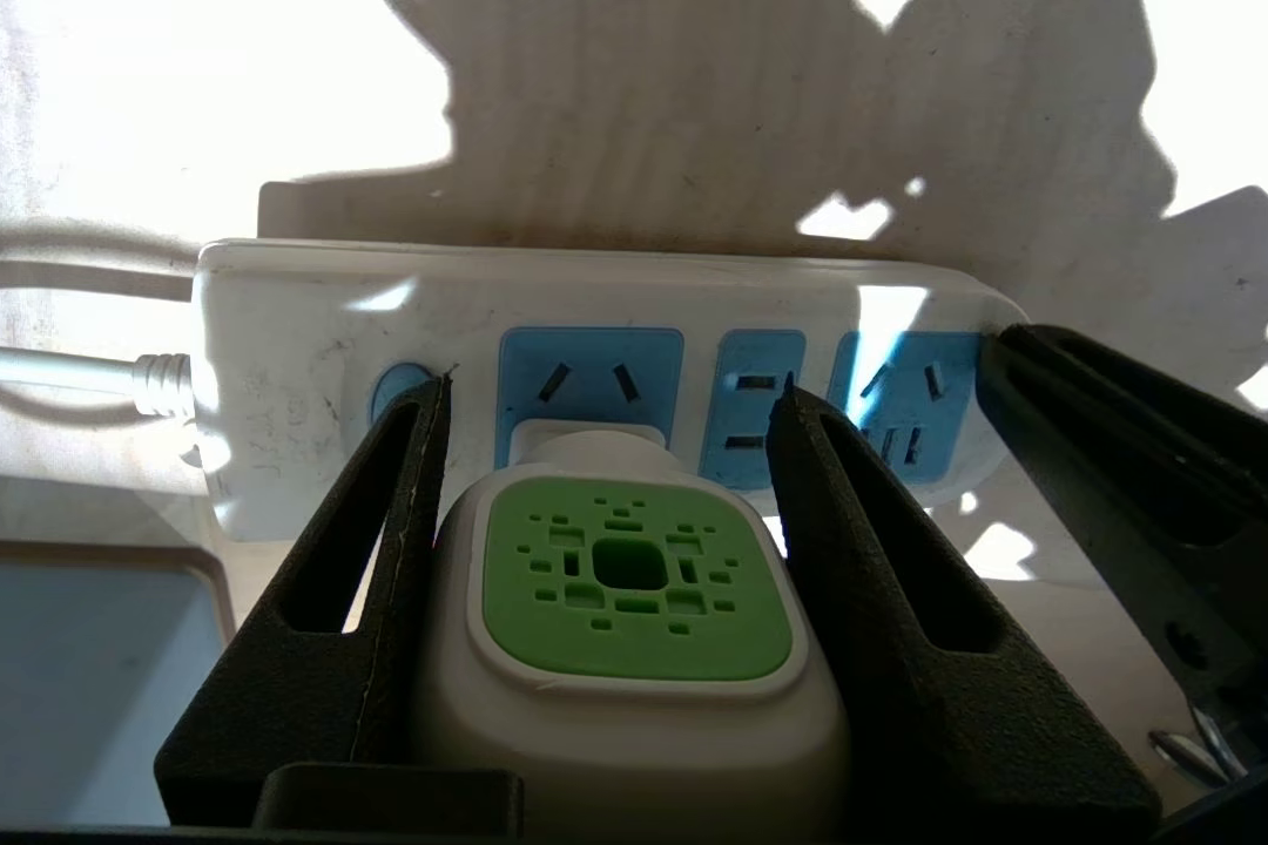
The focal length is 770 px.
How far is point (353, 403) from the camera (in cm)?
15.0
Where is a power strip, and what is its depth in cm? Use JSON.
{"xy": [627, 338], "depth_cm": 14.8}
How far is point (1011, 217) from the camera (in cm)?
18.7
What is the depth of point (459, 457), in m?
0.150
